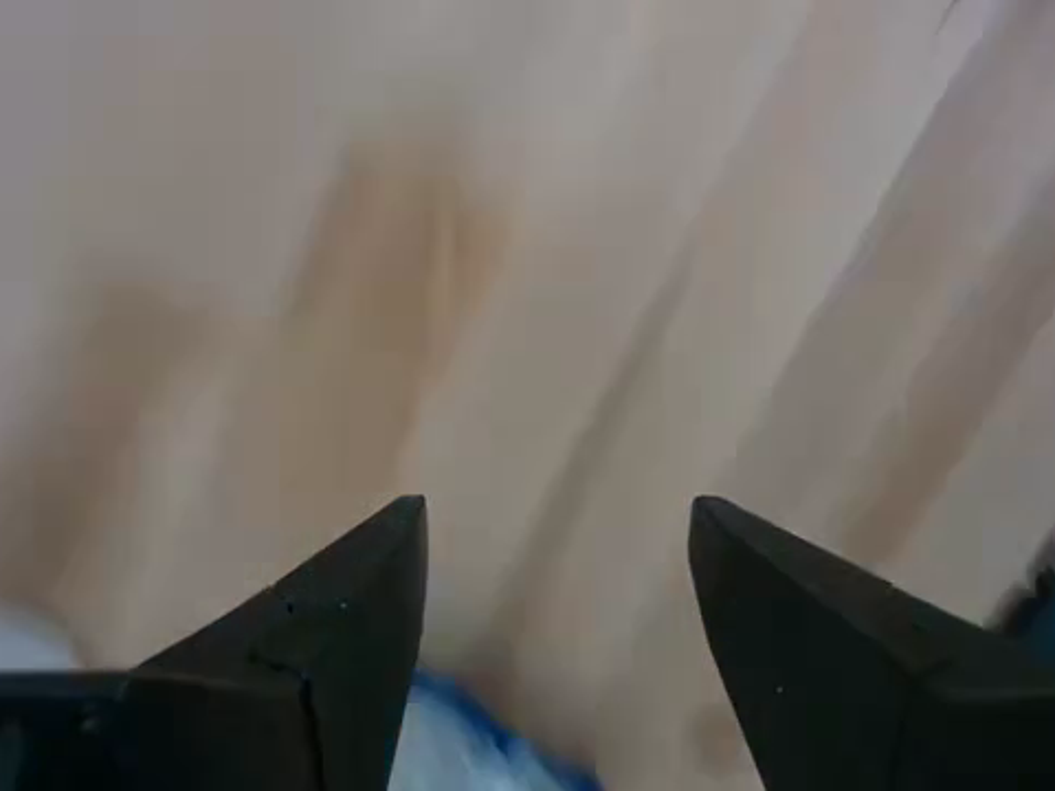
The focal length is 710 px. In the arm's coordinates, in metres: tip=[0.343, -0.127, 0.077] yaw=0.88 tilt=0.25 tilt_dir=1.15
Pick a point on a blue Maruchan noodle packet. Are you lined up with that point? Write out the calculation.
Blue Maruchan noodle packet: at (462, 754)
Spot straight below the gripper: (467, 397)
Error right in the picture: about -0.006 m
Error up in the picture: about -0.098 m
Picture right, in the arm's axes = (cos(yaw), sin(yaw)) = (cos(0.88), sin(0.88)) = (0.637, 0.771)
Picture up, in the arm's axes = (-sin(yaw), cos(yaw)) = (-0.771, 0.637)
Move = error right * picture right + error up * picture up = -0.006 * (0.637, 0.771) + (-0.098) * (-0.771, 0.637) = (0.072, -0.067) m
Target = tip + move = (0.343, -0.127) + (0.072, -0.067) = (0.415, -0.194) m
Length of the move = sqrt(0.072^2 + (-0.067)^2) = 0.098 m
Lined up (within 0.02 m)? 0.098 >= 0.02, so no
